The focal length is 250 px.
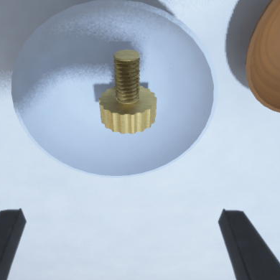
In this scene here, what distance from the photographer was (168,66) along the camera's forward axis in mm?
216

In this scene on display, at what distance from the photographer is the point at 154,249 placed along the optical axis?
1.459 ft

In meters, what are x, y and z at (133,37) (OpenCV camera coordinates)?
(-0.005, -0.080, 0.201)

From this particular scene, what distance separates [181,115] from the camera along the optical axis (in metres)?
0.235

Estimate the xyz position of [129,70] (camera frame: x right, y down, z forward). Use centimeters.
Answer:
(-0.8, -5.1, 18.6)

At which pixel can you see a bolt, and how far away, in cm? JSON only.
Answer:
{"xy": [127, 98], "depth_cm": 20.0}

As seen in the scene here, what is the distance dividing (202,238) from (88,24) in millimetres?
377

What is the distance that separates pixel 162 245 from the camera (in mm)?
438

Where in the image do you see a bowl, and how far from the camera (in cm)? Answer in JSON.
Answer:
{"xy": [85, 70], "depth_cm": 21.9}

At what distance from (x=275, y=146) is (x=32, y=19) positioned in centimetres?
27.9

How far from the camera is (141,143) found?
10.12 inches

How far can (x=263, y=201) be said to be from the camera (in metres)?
0.368

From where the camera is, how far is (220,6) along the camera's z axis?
7.81 inches

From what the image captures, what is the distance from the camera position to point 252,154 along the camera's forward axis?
30.5cm
